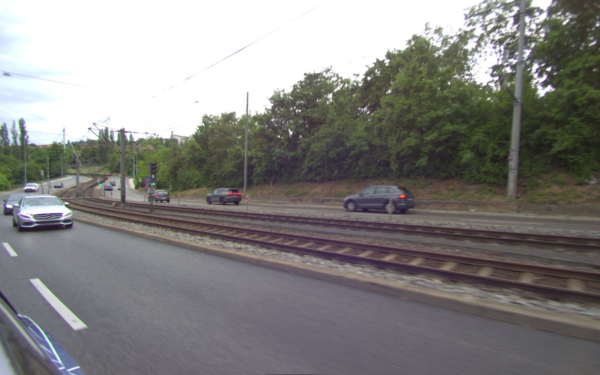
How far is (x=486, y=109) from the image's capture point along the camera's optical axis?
1911 cm

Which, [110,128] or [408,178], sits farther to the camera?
[110,128]

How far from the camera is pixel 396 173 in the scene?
2287 cm

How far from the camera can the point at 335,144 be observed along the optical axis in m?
27.2

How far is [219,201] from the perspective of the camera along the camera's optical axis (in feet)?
101

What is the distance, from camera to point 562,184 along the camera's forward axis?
1587 centimetres

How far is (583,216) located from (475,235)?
381 inches

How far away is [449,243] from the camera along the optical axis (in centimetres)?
775

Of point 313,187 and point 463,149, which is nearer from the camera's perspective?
point 463,149

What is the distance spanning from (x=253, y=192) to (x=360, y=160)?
14.7 metres

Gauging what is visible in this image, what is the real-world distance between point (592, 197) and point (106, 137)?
102ft

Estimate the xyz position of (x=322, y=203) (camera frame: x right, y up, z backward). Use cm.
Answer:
(231, -137, -2601)

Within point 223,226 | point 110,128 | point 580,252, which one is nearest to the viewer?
point 580,252

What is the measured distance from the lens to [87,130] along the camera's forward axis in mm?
24689

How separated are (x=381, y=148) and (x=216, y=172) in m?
27.7

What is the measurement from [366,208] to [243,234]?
392 inches

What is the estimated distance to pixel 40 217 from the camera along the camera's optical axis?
534 inches

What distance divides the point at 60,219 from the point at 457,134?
21910 millimetres

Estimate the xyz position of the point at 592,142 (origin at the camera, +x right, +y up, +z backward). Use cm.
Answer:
(1485, 216, -1557)

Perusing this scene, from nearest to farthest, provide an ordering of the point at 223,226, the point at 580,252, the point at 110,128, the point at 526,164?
the point at 580,252, the point at 223,226, the point at 526,164, the point at 110,128

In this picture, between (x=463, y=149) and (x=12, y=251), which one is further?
(x=463, y=149)

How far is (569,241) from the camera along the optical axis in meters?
8.36

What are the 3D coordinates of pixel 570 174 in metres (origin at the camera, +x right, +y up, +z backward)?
(14.21, 0.62, -16.08)
